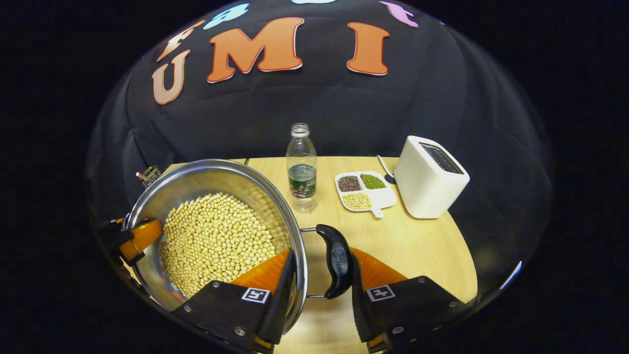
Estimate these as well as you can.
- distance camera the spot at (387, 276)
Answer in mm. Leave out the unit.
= 72
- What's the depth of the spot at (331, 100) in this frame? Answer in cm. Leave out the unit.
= 48.2
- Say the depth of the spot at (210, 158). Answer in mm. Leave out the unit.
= 602
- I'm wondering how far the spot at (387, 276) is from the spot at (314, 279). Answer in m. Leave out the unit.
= 0.208
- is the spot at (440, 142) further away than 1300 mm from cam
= no
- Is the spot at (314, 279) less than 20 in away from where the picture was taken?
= yes
